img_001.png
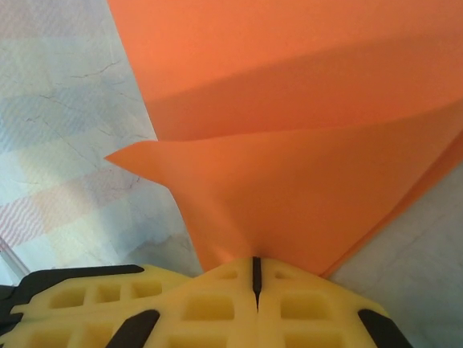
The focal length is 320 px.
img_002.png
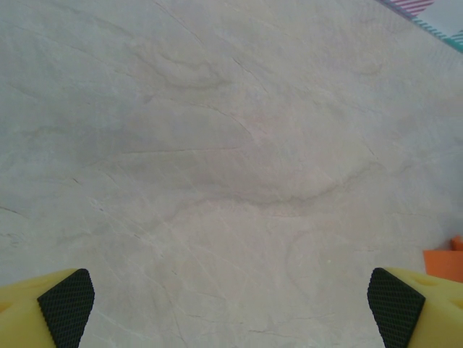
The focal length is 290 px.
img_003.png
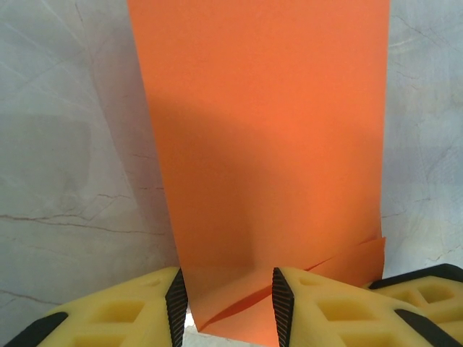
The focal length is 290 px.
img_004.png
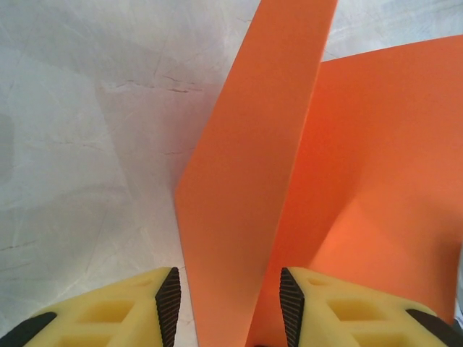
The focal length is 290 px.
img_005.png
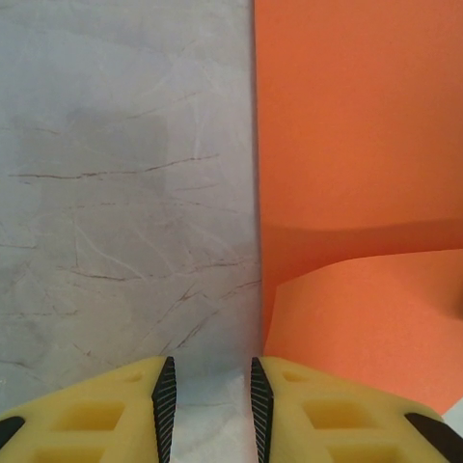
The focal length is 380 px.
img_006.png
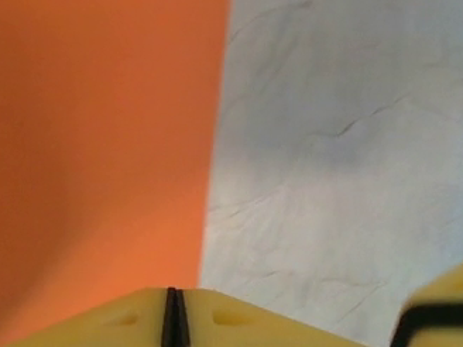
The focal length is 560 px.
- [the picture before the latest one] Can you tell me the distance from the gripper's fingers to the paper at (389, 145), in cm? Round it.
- 7 centimetres
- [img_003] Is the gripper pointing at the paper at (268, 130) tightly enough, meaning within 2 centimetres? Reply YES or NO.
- NO
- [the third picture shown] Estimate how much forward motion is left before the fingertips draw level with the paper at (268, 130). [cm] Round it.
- 4 centimetres
